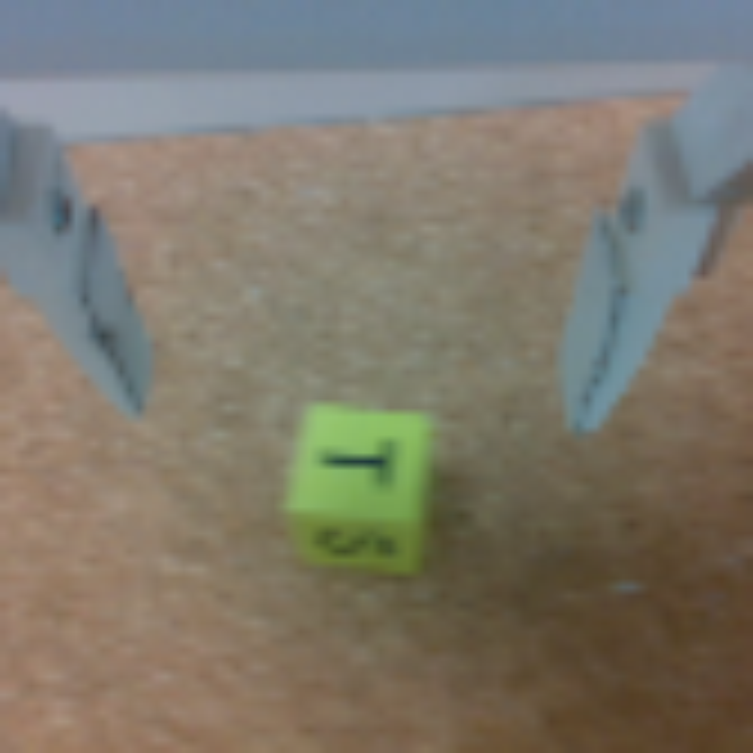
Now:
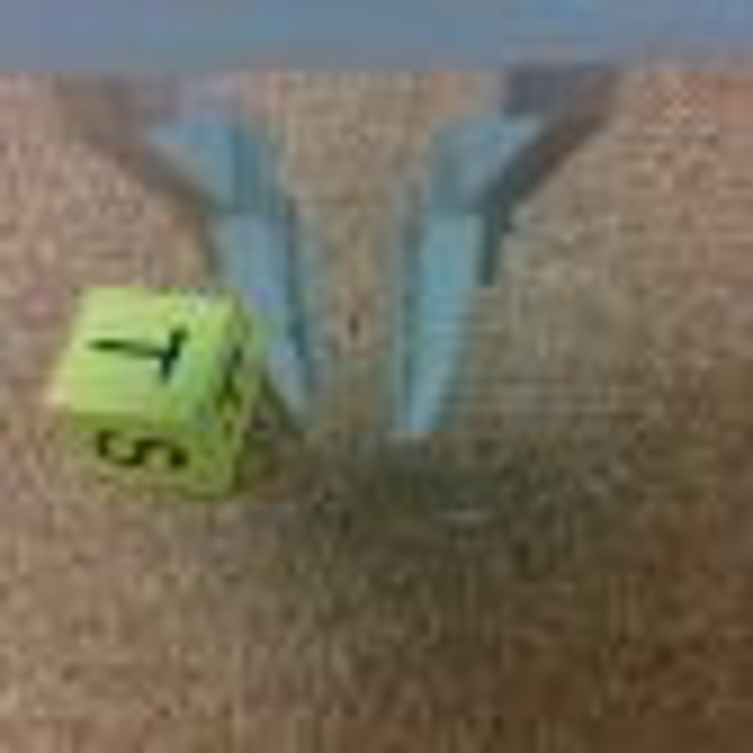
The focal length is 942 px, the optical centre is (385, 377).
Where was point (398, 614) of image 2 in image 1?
[575, 672]
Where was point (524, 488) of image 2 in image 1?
[666, 562]
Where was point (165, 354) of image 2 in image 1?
[377, 464]
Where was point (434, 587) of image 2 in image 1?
[602, 649]
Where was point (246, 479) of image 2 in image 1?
[432, 558]
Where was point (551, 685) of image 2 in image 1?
[708, 731]
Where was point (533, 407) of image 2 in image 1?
[666, 490]
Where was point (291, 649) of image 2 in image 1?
[490, 704]
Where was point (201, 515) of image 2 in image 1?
[400, 590]
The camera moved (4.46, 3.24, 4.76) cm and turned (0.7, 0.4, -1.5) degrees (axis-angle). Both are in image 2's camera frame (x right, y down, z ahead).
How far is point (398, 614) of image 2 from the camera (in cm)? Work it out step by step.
Same point in image 1: (575, 672)
Lens distortion: small
Without the rotation = (575, 672) rotated by (-0.7, -0.4, 1.5) degrees = (561, 689)
Shift in x = 561 - 398 = 163 px
Pixels from centre = 561 - 385 = 176 px
Depth = (focal length * move right - pixels from centre * move ahead) / shift = (942 * 4.46 - 176 * 4.76) / 163 = (4201.32 - 837.76) / 163 = 3363.56 / 163 = 20.6 cm
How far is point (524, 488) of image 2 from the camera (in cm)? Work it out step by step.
Same point in image 1: (666, 562)
Lens distortion: small
Without the rotation = (666, 562) rotated by (-0.7, -0.4, 1.5) degrees = (654, 581)
Shift in x = 654 - 524 = 130 px
Pixels from centre = 654 - 385 = 269 px
Depth = (focal length * move right - pixels from centre * move ahead) / shift = (942 * 4.46 - 269 * 4.76) / 130 = (4201.32 - 1280.44) / 130 = 2920.88 / 130 = 22.5 cm
